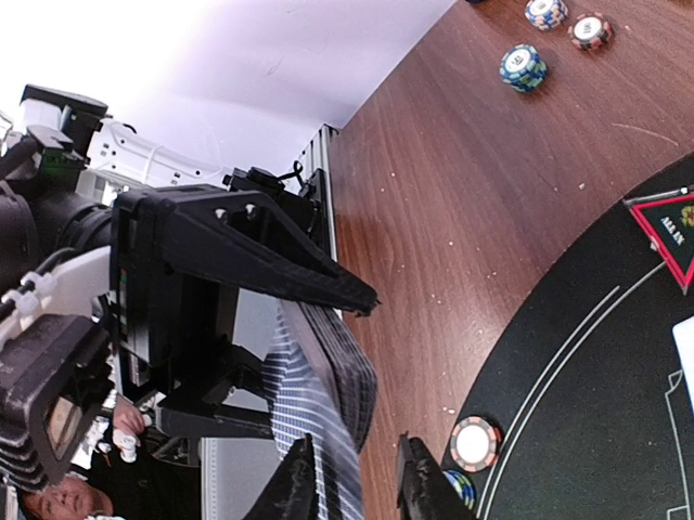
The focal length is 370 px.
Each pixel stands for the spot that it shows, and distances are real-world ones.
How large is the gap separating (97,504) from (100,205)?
0.943 metres

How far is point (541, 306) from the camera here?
223 mm

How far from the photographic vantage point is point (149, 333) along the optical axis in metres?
0.126

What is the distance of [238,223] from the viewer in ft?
0.464

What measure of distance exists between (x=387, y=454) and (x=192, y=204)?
0.275 meters

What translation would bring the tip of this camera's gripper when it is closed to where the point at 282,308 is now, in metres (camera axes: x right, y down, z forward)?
(-0.025, -0.038, 0.027)

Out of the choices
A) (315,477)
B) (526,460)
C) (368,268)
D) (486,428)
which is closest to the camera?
(315,477)

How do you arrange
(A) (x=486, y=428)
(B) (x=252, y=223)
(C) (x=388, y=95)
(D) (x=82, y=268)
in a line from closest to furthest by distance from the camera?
(D) (x=82, y=268) → (B) (x=252, y=223) → (A) (x=486, y=428) → (C) (x=388, y=95)

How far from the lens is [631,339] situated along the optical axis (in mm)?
165

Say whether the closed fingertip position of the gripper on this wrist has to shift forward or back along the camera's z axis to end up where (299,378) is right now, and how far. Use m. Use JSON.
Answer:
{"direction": "forward", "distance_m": 0.020}

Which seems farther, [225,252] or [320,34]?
[320,34]

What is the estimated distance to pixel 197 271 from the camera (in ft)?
0.383

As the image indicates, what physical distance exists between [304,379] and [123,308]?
0.268 feet

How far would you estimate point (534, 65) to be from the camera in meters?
0.260

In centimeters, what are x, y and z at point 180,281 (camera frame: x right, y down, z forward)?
(-6.9, 1.0, 13.6)

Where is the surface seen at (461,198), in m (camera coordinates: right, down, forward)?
(0.098, -0.052, 0.320)

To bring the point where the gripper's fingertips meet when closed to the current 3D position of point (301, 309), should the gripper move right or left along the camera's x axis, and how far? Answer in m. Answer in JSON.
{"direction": "left", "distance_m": 0.018}

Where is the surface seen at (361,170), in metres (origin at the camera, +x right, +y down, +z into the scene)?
(0.012, -0.116, 0.487)

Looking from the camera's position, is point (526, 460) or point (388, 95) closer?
point (526, 460)

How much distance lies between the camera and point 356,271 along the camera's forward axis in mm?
426

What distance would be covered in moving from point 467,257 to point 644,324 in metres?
0.156

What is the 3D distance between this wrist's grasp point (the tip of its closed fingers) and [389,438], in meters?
0.236

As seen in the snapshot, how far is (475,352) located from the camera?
0.853 ft

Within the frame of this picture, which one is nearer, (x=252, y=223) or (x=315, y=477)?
(x=315, y=477)

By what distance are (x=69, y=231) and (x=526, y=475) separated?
0.975 feet

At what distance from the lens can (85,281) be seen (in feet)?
0.380

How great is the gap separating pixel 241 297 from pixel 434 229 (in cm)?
40.1
